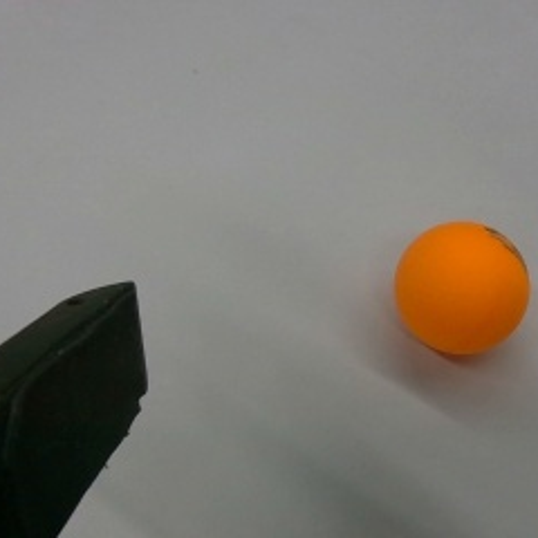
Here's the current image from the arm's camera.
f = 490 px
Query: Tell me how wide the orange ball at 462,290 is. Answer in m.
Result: About 0.039 m across.
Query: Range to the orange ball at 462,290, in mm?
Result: Depth: 135 mm.
